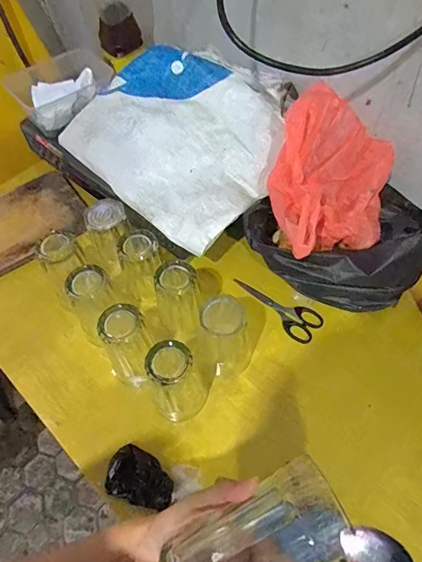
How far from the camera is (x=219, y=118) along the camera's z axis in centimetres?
66.9

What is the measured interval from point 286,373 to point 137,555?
33.8 centimetres

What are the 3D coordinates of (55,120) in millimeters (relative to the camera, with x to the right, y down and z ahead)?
(-279, -289, 745)

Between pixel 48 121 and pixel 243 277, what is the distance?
44.9 cm

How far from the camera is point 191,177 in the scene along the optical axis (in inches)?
25.36

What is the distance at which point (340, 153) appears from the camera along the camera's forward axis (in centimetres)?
59.9

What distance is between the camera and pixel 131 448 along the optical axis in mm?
531

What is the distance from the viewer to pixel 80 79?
77.9 cm

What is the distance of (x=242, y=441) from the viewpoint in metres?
0.550

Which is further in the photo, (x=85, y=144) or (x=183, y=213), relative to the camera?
(x=85, y=144)

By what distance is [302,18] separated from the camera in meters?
0.583

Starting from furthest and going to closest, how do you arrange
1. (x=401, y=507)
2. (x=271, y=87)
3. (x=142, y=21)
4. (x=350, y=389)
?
1. (x=142, y=21)
2. (x=271, y=87)
3. (x=350, y=389)
4. (x=401, y=507)

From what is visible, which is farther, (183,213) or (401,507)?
(183,213)

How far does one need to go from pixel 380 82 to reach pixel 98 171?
1.459ft

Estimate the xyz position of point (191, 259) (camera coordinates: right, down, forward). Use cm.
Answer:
(-3.3, -3.5, 69.4)

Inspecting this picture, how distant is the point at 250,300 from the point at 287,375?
13.1 cm

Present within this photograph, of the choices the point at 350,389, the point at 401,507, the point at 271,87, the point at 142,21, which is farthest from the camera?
the point at 142,21

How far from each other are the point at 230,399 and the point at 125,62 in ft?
1.972

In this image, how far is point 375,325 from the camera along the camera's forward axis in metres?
0.632

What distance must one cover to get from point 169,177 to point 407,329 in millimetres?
432

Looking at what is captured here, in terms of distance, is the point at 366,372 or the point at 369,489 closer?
the point at 369,489

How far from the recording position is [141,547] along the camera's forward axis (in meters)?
0.316

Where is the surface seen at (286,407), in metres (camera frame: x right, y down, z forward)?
(0.104, 0.175, 0.572)
